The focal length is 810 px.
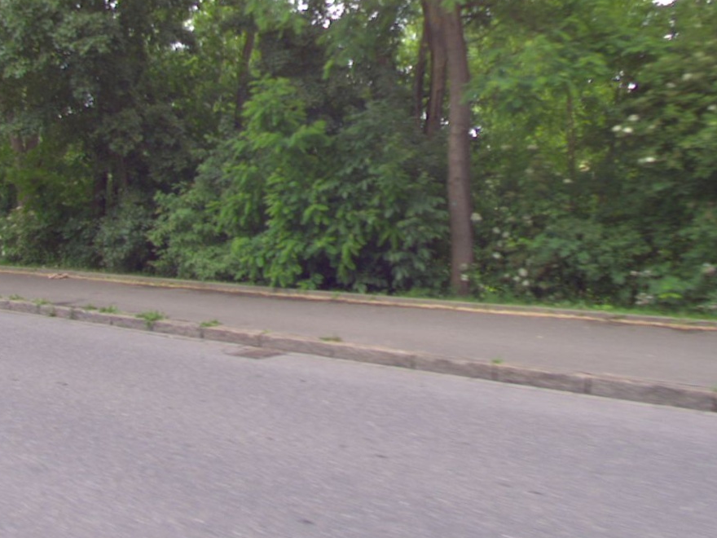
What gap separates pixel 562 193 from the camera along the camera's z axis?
1132 cm

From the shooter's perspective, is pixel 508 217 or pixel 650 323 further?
pixel 508 217

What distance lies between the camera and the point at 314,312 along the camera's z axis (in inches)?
403

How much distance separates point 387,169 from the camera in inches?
430

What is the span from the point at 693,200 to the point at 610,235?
1.03m

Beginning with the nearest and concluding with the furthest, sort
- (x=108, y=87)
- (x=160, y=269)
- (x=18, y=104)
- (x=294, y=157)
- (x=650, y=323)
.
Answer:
(x=650, y=323) < (x=294, y=157) < (x=108, y=87) < (x=160, y=269) < (x=18, y=104)

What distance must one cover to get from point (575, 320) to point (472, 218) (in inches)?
110

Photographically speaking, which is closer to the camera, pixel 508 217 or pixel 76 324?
pixel 76 324

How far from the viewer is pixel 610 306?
1093 cm

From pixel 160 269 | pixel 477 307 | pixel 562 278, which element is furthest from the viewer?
pixel 160 269

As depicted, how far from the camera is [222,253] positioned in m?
13.6

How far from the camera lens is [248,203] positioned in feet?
42.0

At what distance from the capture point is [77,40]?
1250 cm

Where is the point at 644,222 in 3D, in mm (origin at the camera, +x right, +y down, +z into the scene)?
(3579, -586, 10681)

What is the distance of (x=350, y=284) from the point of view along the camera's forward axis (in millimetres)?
12072

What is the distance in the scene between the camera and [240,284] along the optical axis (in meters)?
13.5

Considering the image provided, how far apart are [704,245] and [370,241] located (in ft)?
13.8

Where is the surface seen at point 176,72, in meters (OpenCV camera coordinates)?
(-3.88, -4.05, 16.73)

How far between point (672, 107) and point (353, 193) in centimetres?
414

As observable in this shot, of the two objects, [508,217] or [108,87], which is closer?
[508,217]

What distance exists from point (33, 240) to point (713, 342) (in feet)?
49.8

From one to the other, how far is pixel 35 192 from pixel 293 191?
28.4 feet

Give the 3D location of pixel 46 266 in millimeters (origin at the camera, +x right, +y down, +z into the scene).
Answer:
(-7038, -36, 17820)
